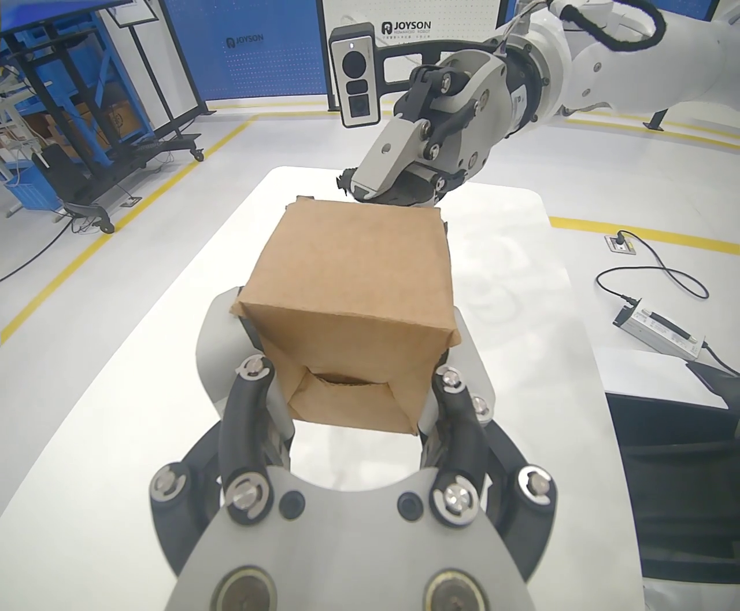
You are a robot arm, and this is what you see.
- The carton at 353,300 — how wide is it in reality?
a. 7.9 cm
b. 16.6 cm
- a
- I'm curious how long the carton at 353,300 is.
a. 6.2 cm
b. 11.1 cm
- b
